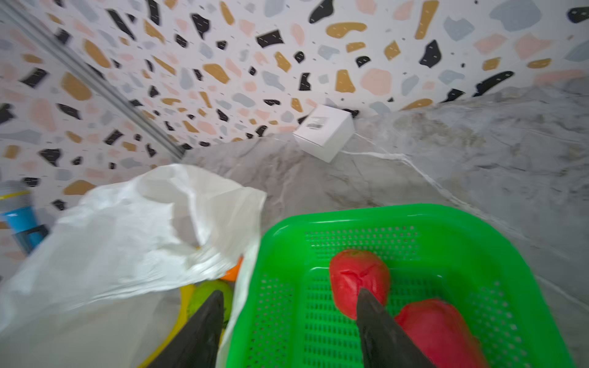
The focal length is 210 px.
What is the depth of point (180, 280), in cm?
17.1
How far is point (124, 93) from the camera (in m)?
0.613
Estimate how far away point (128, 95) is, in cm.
61.5
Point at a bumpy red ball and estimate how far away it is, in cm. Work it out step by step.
Pixel: (358, 277)
Edges: (331, 286), (390, 280)
Size in pixels = √((390 - 331)² + (286 - 280)²) = 59 px
Real size ≈ 6.7 cm
Depth = focal length · real size / size in pixels = 210 · 6.7 / 59 = 23.8 cm
